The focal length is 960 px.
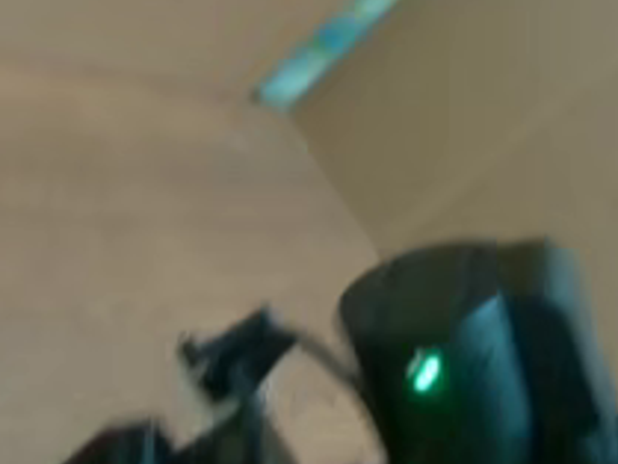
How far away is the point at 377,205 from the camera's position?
114.1 centimetres

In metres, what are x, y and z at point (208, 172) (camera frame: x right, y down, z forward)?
(-0.102, -0.057, 0.956)

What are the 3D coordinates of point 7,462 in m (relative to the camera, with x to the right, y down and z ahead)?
(-0.182, 0.139, 0.555)

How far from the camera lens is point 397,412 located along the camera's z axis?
0.939 feet

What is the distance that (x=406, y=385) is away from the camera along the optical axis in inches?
11.02

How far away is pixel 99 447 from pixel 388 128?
2.807ft

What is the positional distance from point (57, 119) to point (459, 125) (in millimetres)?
462

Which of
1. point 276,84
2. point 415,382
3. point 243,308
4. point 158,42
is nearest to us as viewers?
point 415,382

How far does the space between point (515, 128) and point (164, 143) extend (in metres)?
0.379

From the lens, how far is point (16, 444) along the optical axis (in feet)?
1.862

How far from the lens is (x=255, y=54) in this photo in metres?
1.063

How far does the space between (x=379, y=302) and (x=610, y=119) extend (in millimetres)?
777

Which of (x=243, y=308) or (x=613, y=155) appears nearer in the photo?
(x=243, y=308)

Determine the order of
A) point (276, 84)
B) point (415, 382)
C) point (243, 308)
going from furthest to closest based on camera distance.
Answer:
point (276, 84)
point (243, 308)
point (415, 382)

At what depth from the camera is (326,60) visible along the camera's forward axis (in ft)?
3.825

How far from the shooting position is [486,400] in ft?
0.914

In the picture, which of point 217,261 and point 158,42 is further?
point 158,42

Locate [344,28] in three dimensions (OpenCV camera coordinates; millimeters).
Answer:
(36, -231, 1129)

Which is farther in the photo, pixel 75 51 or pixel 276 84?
pixel 276 84

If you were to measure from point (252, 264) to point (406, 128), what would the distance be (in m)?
0.303

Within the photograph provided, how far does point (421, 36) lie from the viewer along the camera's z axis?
1110 millimetres

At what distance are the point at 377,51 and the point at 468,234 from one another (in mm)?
239

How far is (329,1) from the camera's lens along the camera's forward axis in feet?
3.484
